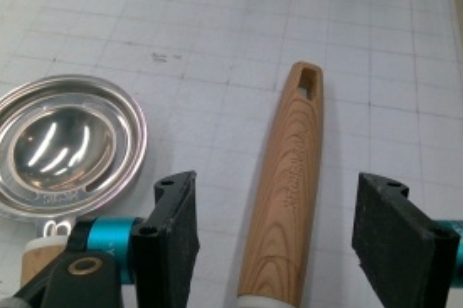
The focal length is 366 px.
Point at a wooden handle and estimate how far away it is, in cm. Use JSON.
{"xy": [285, 189], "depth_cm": 13.2}
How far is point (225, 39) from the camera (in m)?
0.202
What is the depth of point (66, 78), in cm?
16.6
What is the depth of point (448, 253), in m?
0.067
